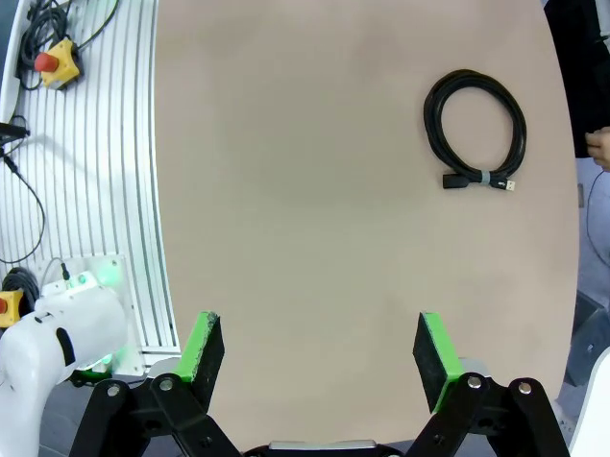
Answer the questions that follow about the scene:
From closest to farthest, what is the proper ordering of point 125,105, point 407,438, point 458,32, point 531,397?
point 531,397
point 458,32
point 407,438
point 125,105

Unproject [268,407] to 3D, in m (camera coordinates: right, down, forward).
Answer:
(-0.051, 0.251, 0.441)

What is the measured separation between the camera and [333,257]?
0.42 metres

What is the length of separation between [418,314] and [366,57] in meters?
0.34

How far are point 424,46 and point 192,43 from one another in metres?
0.31

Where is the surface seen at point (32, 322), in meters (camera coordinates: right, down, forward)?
(-0.397, 0.134, 0.378)

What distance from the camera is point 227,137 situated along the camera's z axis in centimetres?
41.3

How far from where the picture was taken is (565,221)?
408 mm

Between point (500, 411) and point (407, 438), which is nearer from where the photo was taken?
point (500, 411)

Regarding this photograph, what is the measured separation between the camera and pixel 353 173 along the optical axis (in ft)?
1.35

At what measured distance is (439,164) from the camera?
0.41m

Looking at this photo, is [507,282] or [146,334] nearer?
[507,282]

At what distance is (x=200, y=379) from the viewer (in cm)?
10.7

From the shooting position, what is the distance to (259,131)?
41.2 centimetres

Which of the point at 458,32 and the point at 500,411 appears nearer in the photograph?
the point at 500,411

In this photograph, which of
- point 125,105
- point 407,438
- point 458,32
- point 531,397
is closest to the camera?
point 531,397

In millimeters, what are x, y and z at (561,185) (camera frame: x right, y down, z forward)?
(373, -64, 404)

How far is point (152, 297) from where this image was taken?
1.906ft

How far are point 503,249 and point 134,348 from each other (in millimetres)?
649

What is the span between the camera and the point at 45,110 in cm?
56.4

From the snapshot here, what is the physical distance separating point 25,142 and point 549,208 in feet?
3.26

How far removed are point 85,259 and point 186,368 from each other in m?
0.60

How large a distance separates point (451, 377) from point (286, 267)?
1.085ft
